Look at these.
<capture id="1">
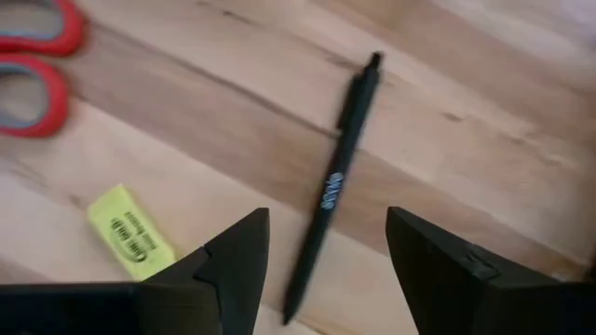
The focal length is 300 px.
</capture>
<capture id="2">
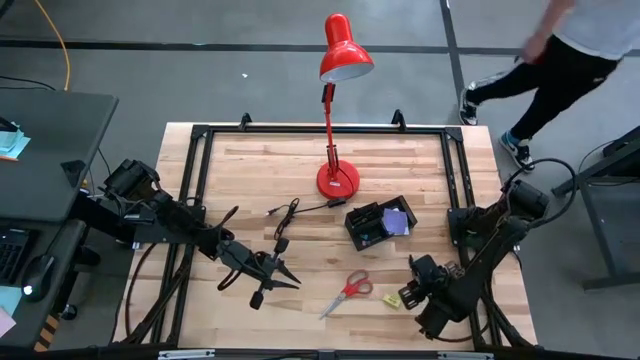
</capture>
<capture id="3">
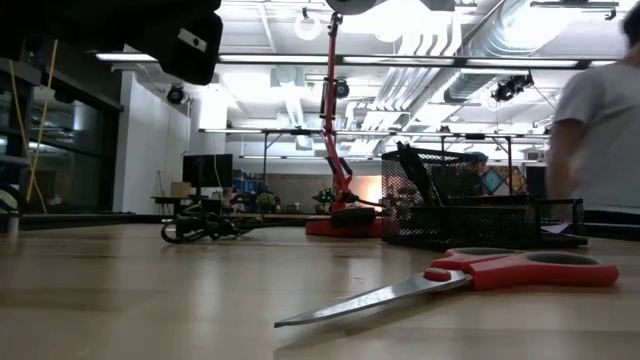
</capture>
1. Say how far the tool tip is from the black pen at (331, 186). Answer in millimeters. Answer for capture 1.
About 46 mm from the black pen at (331, 186).
